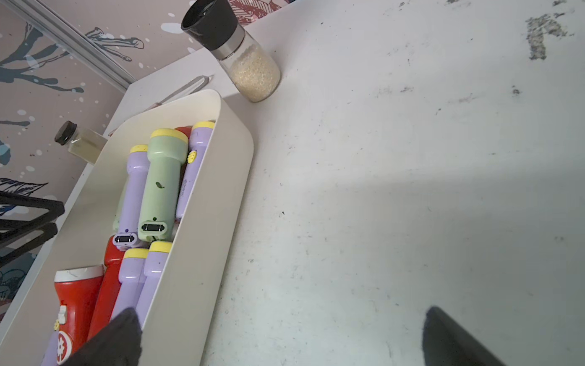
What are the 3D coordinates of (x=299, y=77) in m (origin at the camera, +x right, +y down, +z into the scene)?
(0.009, -0.132, 0.369)

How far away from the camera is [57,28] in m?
0.64

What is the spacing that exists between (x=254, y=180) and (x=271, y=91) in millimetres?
125

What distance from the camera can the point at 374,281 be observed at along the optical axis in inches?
8.69

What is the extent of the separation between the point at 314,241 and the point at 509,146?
0.16m

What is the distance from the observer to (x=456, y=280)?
0.639 feet

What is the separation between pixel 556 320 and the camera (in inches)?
6.50

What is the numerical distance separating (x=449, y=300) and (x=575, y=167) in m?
0.11

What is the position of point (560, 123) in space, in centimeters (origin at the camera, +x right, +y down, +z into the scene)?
(18.5, -3.9, 20.0)

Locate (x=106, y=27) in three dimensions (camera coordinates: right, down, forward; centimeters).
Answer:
(-45.1, -35.0, 64.0)

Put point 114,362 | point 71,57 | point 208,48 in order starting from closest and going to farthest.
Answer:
point 114,362
point 208,48
point 71,57

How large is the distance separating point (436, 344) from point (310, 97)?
28.8 cm

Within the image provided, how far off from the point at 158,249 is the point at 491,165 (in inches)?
12.04

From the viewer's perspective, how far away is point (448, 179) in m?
0.22

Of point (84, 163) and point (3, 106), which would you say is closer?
point (3, 106)

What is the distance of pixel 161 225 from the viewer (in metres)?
0.30

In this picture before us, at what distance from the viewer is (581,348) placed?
0.16m

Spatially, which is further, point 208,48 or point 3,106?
point 3,106

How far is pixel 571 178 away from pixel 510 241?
5.3 cm

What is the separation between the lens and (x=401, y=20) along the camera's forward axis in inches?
12.50

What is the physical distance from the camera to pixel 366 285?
0.22 meters

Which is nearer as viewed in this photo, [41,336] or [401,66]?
[401,66]

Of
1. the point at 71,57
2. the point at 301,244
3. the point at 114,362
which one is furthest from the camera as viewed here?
the point at 71,57
